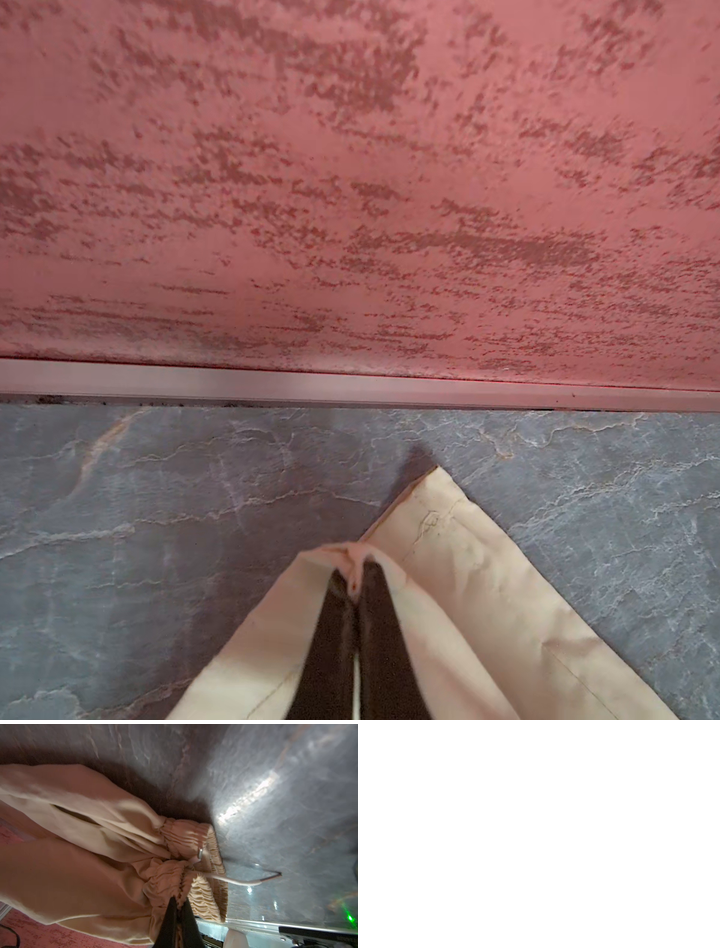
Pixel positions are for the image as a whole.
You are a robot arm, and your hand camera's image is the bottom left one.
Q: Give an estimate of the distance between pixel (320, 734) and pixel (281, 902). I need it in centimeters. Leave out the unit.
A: 18.8
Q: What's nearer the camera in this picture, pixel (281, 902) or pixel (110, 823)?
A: pixel (110, 823)
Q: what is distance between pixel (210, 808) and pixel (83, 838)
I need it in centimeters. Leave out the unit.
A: 11.4
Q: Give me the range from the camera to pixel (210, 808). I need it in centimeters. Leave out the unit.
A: 9.3
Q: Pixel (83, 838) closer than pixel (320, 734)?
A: No.
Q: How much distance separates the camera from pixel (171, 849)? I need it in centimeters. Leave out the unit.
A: 10.7
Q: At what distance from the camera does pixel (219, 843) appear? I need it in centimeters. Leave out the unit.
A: 12.0
